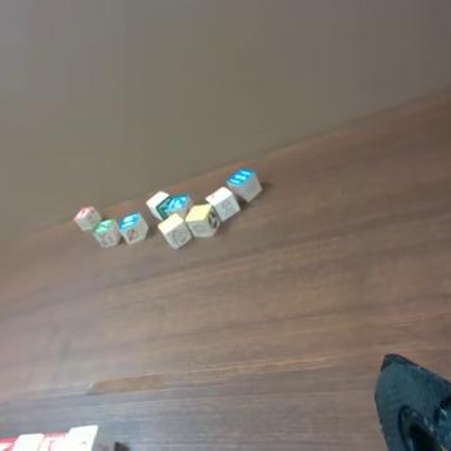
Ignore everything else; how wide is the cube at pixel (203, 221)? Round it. 4 centimeters
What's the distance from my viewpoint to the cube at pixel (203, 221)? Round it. 51 centimeters
